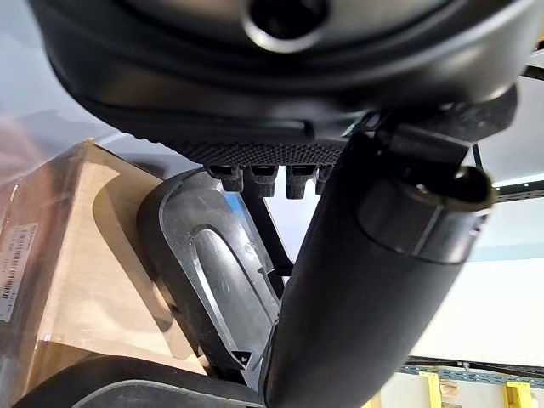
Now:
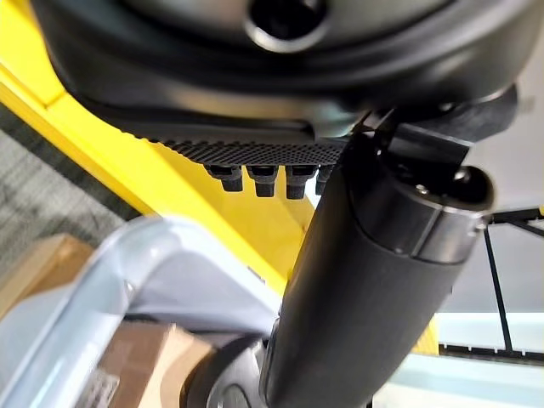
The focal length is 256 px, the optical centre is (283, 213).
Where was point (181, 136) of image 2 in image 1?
on the gripper
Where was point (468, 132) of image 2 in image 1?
on the gripper
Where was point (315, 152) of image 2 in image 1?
on the gripper
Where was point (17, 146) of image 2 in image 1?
out of view
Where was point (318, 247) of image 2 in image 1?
on the gripper
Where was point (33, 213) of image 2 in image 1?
out of view
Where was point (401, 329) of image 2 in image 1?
on the gripper
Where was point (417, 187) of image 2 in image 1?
on the gripper
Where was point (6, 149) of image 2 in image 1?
out of view
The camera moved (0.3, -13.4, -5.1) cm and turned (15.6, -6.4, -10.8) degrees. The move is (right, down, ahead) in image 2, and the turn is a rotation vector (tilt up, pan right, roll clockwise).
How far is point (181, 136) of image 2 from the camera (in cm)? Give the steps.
Match in image 1: it moves with the camera, so can't triangulate
Depth by eye ≈ 6.3 cm
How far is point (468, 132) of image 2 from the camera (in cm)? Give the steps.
Match in image 1: it moves with the camera, so can't triangulate
Depth by eye ≈ 4.8 cm
